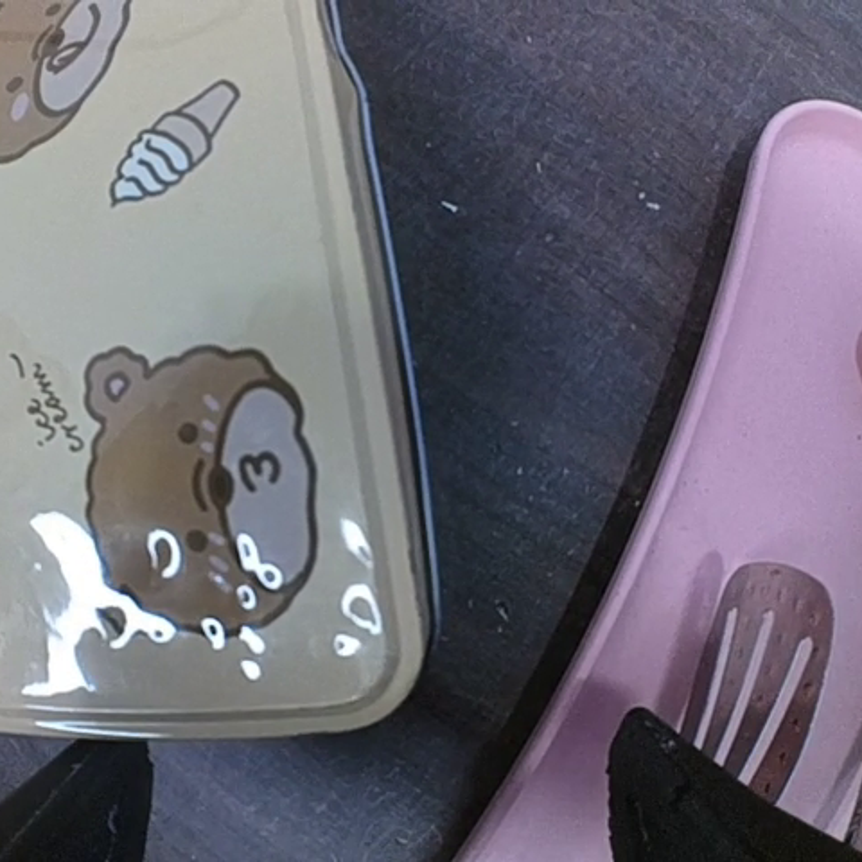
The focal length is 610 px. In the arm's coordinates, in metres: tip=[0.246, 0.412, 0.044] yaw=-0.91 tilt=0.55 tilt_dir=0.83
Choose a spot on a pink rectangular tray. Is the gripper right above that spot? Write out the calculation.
Pink rectangular tray: pixel (794, 453)
Going straight down, the gripper lands at: (391, 696)
Error right in the image ≈ 0.094 m
Error up in the image ≈ 0.050 m
Image right, in the arm's axes = (cos(yaw), sin(yaw)) = (cos(-0.91), sin(-0.91)) = (0.614, -0.790)
Image up, in the arm's axes = (-sin(yaw), cos(yaw)) = (0.790, 0.614)
Move = error right × image right + error up × image up = 0.094 × (0.614, -0.790) + 0.050 × (0.790, 0.614) = (0.097, -0.044) m
New position = tip + move = (0.246, 0.412) + (0.097, -0.044) = (0.343, 0.368) m
Distance to move = √(0.097² + (-0.044)²) = 0.107 m
Lined up (within 0.02 m)? 0.107 ≥ 0.02, so no
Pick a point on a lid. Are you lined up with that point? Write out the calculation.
Lid: pixel (119, 507)
Going straight down, the gripper lands at: (391, 696)
Error right in the image ≈ -0.030 m
Error up in the image ≈ 0.041 m
Image right, in the arm's axes = (cos(yaw), sin(yaw)) = (cos(-0.91), sin(-0.91)) = (0.614, -0.790)
Image up, in the arm's axes = (-sin(yaw), cos(yaw)) = (0.790, 0.614)
Move = error right × image right + error up × image up = -0.030 × (0.614, -0.790) + 0.041 × (0.790, 0.614) = (0.014, 0.049) m
New position = tip + move = (0.246, 0.412) + (0.014, 0.049) = (0.260, 0.461) m
Distance to move = √(0.014² + 0.049²) = 0.051 m
Lined up (within 0.02 m)? 0.051 ≥ 0.02, so no
